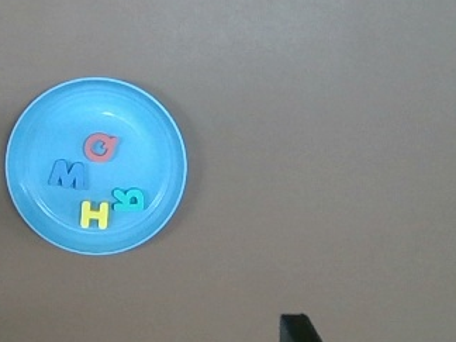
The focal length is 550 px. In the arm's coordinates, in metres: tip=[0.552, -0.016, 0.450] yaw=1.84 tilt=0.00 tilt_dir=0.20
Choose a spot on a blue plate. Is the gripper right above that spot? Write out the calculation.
Blue plate: pixel (95, 163)
Where the gripper would land: (143, 130)
Offset right in the image ≈ -0.055 m
Offset up in the image ≈ -0.037 m
Image right, in the arm's axes = (cos(yaw), sin(yaw)) = (cos(1.84), sin(1.84)) = (-0.266, 0.964)
Image up, in the arm's axes = (-sin(yaw), cos(yaw)) = (-0.964, -0.266)
Move = offset right * image right + offset up * image up = -0.055 * (-0.266, 0.964) + (-0.037) * (-0.964, -0.266) = (0.050, -0.043) m
Goal = tip + move = (0.552, -0.016) + (0.050, -0.043) = (0.602, -0.059) m
Distance to move = sqrt(0.050^2 + (-0.043)^2) = 0.066 m
Lined up (within 0.02 m)? 0.066 >= 0.02, so no
